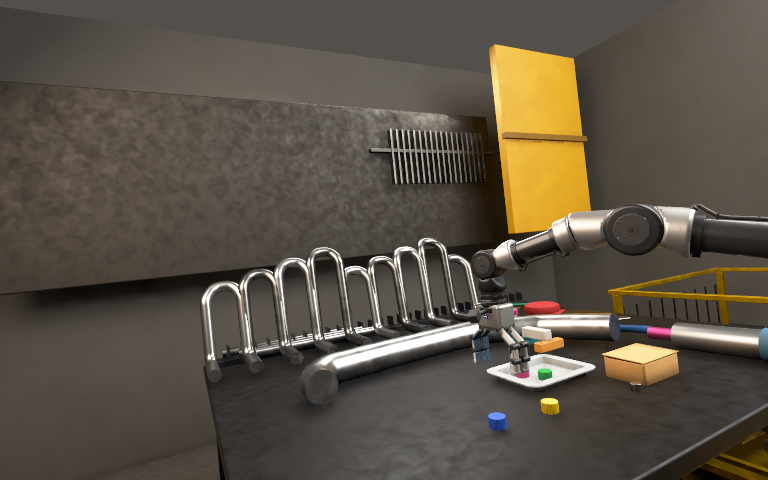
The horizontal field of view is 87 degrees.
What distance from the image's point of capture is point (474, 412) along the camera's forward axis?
113.2cm

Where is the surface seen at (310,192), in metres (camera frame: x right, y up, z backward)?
(-0.551, 0.356, -3.024)

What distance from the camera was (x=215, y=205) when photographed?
107.20 inches

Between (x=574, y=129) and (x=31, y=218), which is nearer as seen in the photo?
(x=31, y=218)

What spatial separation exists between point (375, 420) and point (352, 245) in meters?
2.068

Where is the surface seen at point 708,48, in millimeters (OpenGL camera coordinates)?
(2469, 1457, -3071)

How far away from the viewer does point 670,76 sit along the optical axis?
331.7 cm

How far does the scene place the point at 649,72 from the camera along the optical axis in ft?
11.346

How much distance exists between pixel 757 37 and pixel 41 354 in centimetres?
517.8

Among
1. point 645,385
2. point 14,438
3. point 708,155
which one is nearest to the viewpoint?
point 645,385

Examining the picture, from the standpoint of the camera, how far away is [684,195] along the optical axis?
3294 mm

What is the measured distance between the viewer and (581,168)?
11.959ft

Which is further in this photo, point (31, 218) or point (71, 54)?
point (71, 54)

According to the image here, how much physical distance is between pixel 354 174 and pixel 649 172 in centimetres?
257.3

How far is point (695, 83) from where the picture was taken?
3164 millimetres

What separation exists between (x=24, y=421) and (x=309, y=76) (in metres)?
3.058

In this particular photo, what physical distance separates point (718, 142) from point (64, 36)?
4.688 m

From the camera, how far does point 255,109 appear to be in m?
2.884

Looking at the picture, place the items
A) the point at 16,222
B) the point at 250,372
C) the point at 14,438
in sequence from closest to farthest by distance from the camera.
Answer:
the point at 250,372
the point at 16,222
the point at 14,438

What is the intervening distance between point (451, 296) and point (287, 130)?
1695mm

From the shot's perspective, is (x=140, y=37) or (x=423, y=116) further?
(x=423, y=116)

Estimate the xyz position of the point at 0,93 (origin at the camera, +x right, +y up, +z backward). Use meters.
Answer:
(-2.149, 0.821, -2.261)

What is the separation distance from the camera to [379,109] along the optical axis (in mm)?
3335
